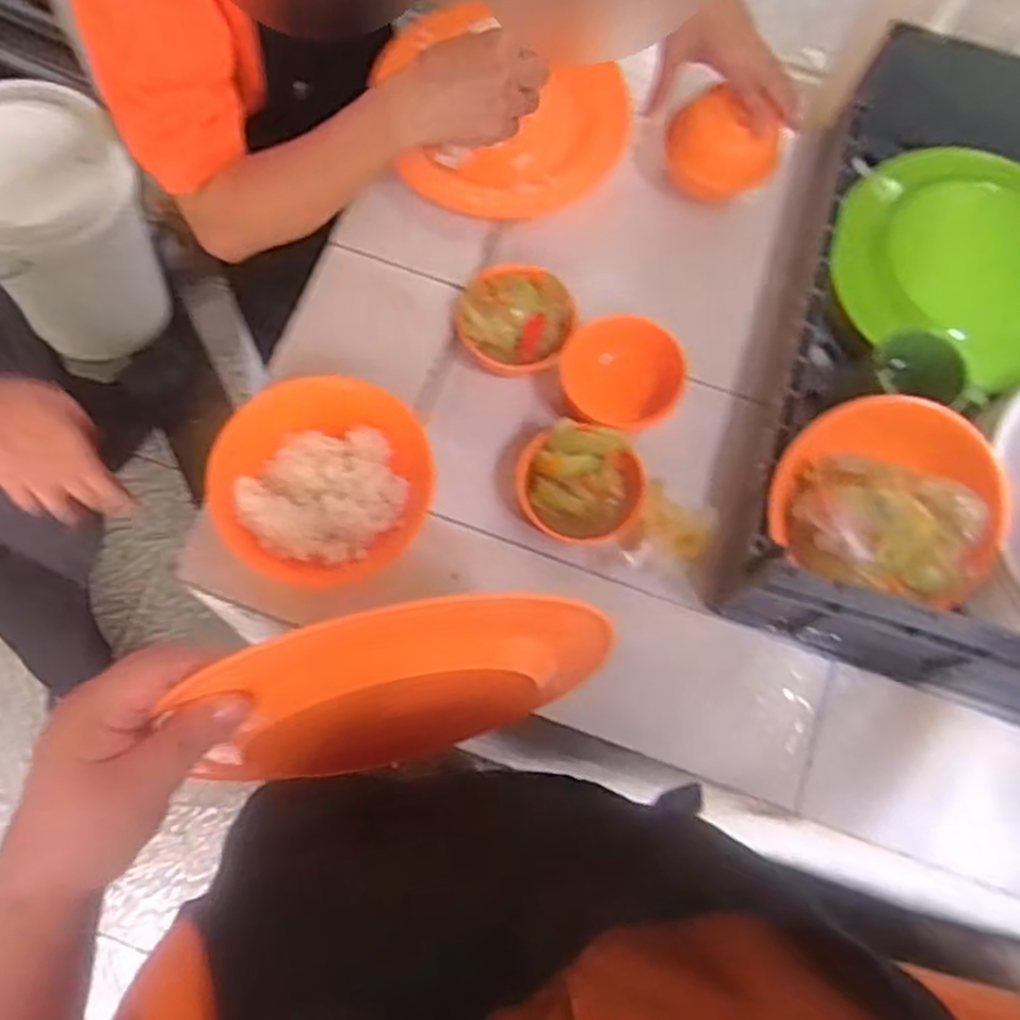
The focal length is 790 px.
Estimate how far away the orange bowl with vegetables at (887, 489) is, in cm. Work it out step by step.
Endpoints: (766, 501), (1008, 501)
Real size ≈ 19.0 cm
Apparent size = 1008 − 766 = 242 px
Depth = focal length × real size ÷ apparent size = 790 × 19.0 ÷ 242 = 62.0 cm
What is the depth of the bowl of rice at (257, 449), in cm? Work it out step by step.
Endpoints: (203, 482), (435, 480)
Real size ≈ 18.4 cm
Apparent size = √((435 − 203)² + (482 − 480)²) = 232 px
Depth = focal length × real size ÷ apparent size = 790 × 18.4 ÷ 232 = 62.7 cm
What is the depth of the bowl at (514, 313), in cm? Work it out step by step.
Endpoints: (452, 320), (577, 320)
Real size ≈ 11.3 cm
Apparent size = 577 − 452 = 125 px
Depth = focal length × real size ÷ apparent size = 790 × 11.3 ÷ 125 = 71.4 cm
